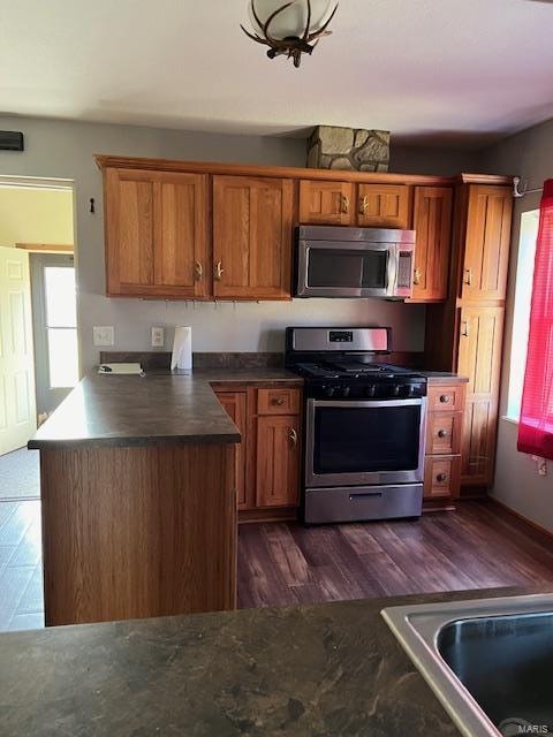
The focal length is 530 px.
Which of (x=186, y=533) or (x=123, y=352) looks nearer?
(x=186, y=533)

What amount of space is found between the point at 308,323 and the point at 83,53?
2.07 m

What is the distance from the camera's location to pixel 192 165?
3.14 meters

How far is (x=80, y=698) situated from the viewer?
0.64 m

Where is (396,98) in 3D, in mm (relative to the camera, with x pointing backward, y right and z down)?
(-2832, 645, -1448)

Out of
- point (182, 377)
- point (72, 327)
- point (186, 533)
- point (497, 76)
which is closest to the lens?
point (186, 533)

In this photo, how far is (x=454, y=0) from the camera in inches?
74.0

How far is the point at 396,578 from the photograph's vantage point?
265 centimetres

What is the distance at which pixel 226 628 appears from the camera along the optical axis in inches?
31.2

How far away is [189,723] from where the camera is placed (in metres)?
0.60

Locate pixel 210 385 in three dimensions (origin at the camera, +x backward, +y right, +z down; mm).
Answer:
(-3025, -379, 96)

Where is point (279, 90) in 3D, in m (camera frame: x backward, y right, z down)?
(-2.72, 0.01, -1.43)

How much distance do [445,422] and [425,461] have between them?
286 millimetres

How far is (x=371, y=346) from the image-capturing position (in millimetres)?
3785

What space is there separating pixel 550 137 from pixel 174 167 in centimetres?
224

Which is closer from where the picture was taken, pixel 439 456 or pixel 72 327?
pixel 439 456

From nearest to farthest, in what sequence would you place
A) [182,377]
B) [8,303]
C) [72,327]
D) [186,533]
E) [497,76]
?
[186,533] < [497,76] < [182,377] < [8,303] < [72,327]

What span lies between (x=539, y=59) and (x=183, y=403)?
2195mm

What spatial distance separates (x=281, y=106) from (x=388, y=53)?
0.81 m

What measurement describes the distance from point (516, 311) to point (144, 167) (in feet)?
8.24

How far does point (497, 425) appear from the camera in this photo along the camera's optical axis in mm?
3625

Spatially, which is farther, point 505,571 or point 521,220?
point 521,220

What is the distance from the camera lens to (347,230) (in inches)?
130
